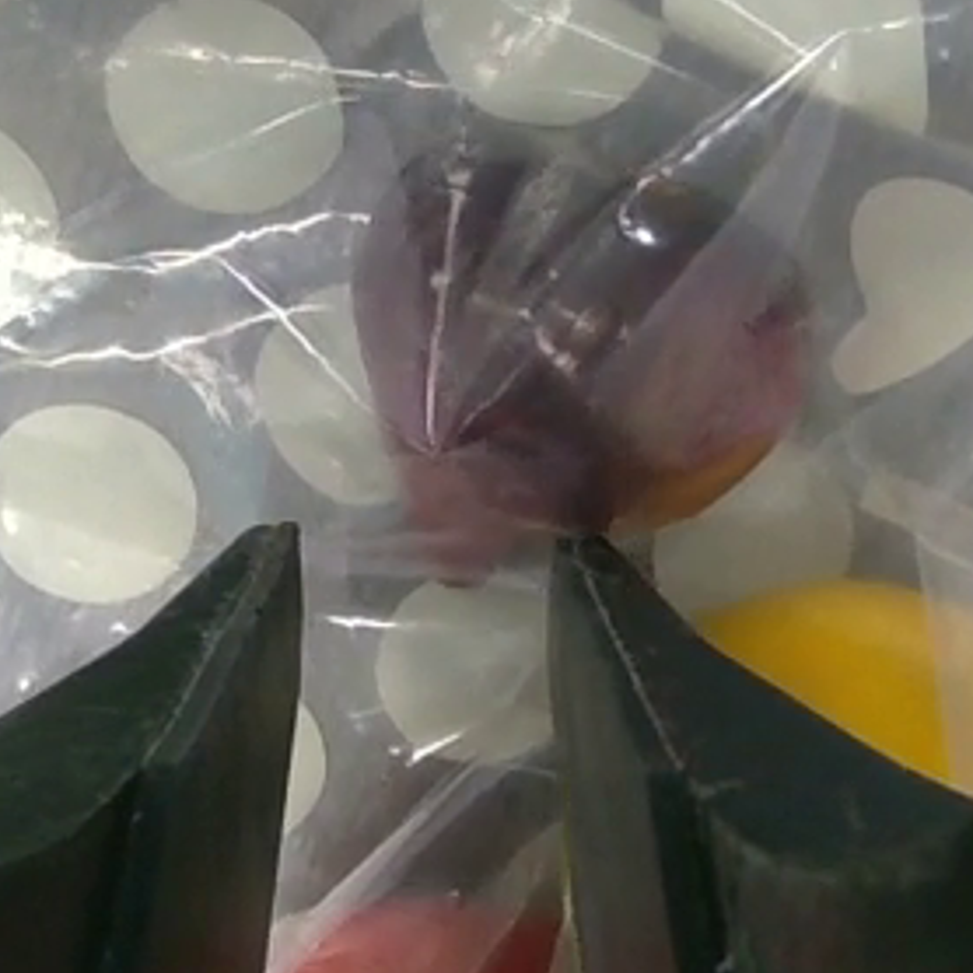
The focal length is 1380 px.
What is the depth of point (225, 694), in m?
0.098
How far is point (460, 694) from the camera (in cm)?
19.3
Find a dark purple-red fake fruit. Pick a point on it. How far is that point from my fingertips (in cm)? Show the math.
Where the fingertips would meet: at (419, 559), depth ~ 14.9 cm
Dark purple-red fake fruit: at (579, 334), depth ~ 14.3 cm
Ahead = object depth - fingertip depth = 14.3 - 14.9 = -0.6 cm
Right of the fingertips ~ 1.7 cm
Down from the fingertips ~ -2.4 cm
Straight-line distance = sqrt(ahead**2 + right**2 + down**2) = sqrt((-0.6)**2 + 1.7**2 + (-2.4)**2) = 3.0 cm
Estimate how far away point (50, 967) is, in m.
0.050
